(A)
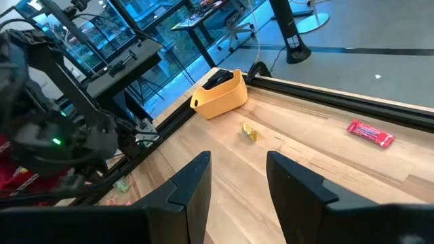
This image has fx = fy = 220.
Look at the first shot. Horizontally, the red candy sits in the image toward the right.
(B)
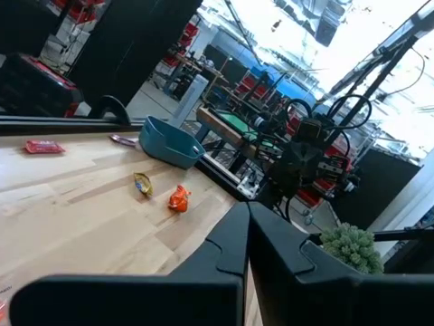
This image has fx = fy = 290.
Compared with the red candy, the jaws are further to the right in the image.
